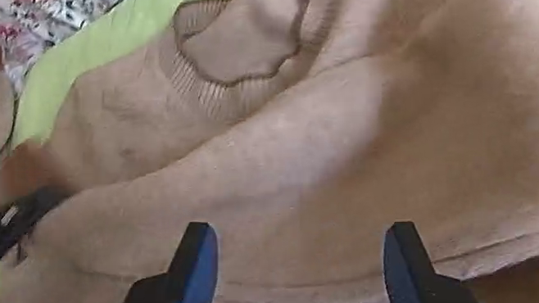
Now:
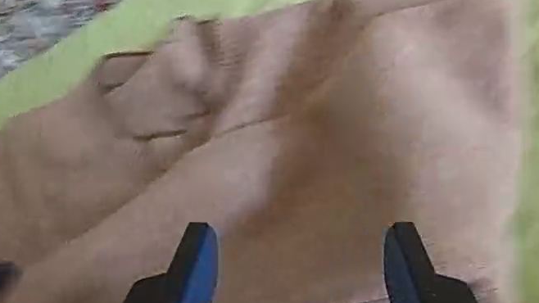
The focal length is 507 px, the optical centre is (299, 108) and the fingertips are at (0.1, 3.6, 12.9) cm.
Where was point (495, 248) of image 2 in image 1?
out of view
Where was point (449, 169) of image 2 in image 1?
out of view
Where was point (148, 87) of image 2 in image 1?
[232, 31]
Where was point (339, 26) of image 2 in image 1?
out of view
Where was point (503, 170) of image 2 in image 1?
out of view
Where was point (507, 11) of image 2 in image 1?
out of view
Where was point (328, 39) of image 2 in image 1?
out of view
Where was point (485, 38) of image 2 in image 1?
out of view
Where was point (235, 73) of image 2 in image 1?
[330, 9]
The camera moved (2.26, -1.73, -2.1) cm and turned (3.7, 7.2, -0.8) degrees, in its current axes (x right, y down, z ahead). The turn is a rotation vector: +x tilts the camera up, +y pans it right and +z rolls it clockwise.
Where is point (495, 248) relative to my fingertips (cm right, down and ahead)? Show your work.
Same point in image 1: out of view, so can't triangulate
Depth ≈ 15.9 cm
Right of the camera ≈ 6.7 cm
Down from the camera ≈ 4.8 cm
From the fingertips = (right, down, depth) - fingertips = (6.7, 4.8, 15.9) - (0.1, 3.6, 12.9) = (6.6, 1.2, 3.0) cm
If I closed now, would that point be between the fingertips? no
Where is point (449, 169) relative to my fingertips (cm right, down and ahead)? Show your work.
Same point in image 1: out of view, so can't triangulate
Depth ≈ 18.1 cm
Right of the camera ≈ 5.6 cm
Down from the camera ≈ 2.3 cm
From the fingertips = (right, down, depth) - fingertips = (5.6, 2.3, 18.1) - (0.1, 3.6, 12.9) = (5.5, -1.3, 5.2) cm
If I closed now, would that point be between the fingertips? no
